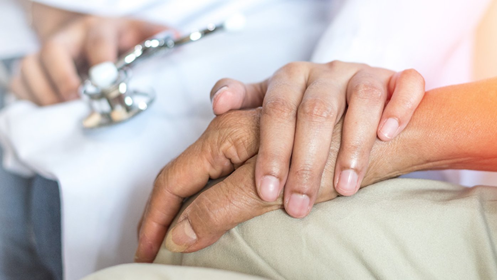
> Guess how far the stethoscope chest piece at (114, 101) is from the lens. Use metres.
0.392 metres.
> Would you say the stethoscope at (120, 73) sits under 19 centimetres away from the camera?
no
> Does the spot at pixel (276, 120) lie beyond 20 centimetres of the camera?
yes
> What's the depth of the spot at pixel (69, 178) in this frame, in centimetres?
It's 37.0 centimetres away.
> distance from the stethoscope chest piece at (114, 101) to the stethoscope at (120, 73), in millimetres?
Somewhere around 17 millimetres.
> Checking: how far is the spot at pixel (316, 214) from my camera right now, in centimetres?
That's 30.0 centimetres.
